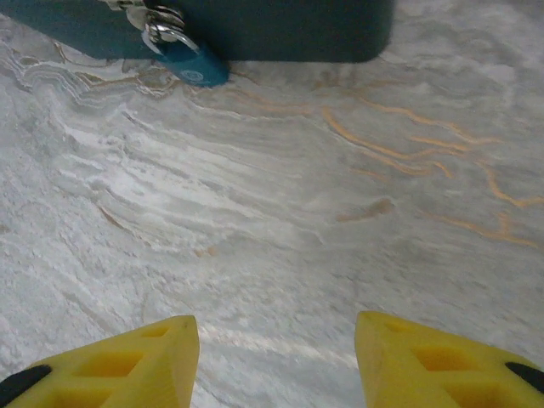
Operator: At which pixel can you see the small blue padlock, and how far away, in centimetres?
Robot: (194, 64), 14.3 cm
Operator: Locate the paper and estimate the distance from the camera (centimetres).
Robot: I can't spot any paper.
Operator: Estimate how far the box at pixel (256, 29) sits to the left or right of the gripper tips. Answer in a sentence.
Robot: The lateral offset of the box at pixel (256, 29) from the gripper fingertips is 0.7 cm to the left.
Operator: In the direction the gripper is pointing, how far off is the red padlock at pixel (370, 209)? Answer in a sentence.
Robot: No red padlock in view, so I can't say.
